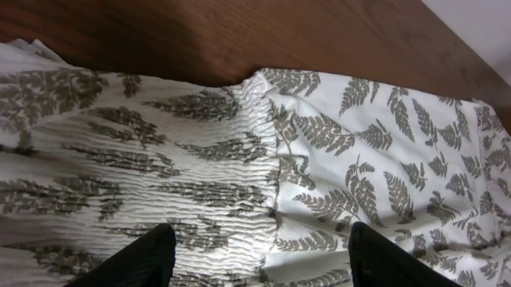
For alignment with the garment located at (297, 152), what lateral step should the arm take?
Maybe 36 mm right.
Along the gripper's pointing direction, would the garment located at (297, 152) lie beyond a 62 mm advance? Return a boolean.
true
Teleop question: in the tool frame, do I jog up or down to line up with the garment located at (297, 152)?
Move the gripper down.
